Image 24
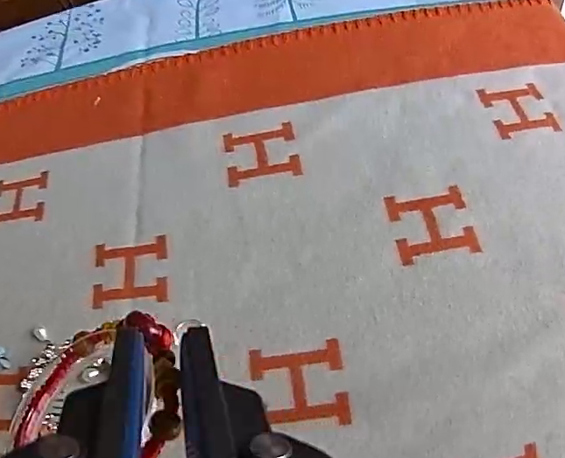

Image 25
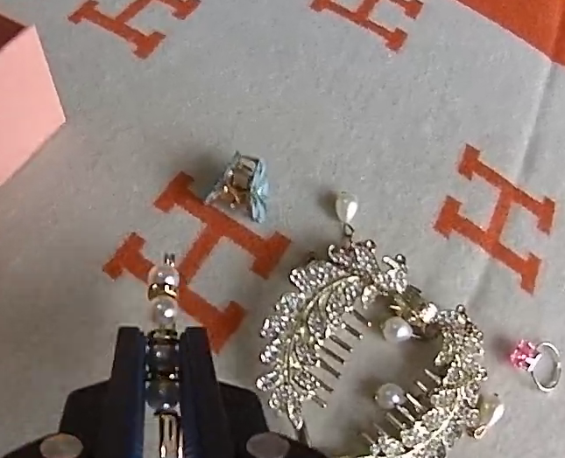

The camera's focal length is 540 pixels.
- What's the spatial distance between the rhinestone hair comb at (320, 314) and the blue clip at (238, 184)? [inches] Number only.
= 1.9
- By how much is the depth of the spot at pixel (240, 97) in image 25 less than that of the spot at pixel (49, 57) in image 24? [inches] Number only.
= 9.2
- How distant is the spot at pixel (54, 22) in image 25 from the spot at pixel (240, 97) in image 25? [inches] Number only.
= 3.6
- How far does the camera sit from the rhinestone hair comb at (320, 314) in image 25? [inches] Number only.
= 6.0
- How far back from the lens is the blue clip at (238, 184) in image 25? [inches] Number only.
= 6.7
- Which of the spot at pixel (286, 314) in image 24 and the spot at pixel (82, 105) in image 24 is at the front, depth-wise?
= spot at pixel (286, 314) in image 24
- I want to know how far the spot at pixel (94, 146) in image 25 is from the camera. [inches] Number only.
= 7.1
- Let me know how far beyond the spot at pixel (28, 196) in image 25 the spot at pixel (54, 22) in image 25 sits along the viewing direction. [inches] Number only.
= 1.5
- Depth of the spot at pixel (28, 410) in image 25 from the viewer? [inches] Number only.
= 5.4
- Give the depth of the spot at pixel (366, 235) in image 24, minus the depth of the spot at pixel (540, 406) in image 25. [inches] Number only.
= 5.2
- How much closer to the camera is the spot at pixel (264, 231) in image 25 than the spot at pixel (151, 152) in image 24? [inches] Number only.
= 6.8
